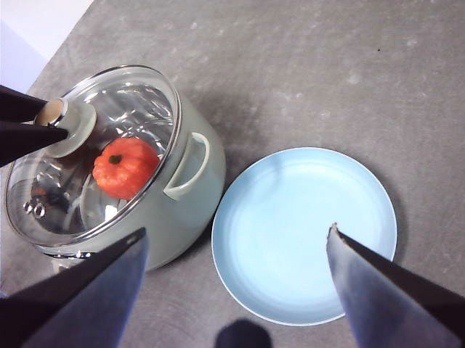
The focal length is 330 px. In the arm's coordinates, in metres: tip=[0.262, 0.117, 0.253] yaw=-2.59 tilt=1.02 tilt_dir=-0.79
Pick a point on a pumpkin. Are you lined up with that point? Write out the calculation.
Pumpkin: pixel (126, 166)
Spot straight below the gripper: (321, 332)
Gap right in the image ≈ -0.187 m
Gap up in the image ≈ 0.171 m
Image right, in the arm's axes = (cos(yaw), sin(yaw)) = (cos(-2.59), sin(-2.59)) = (-0.852, -0.524)
Image up, in the arm's axes = (-sin(yaw), cos(yaw)) = (0.524, -0.852)
Move = gap right · image right + gap up · image up = -0.187 · (-0.852, -0.524) + 0.171 · (0.524, -0.852) = (0.249, -0.048) m
Target = tip + move = (0.262, 0.117) + (0.249, -0.048) = (0.511, 0.069) m
Distance to move = √(0.249² + (-0.048)²) = 0.254 m
Lined up (within 0.02 m)? 0.254 ≥ 0.02, so no
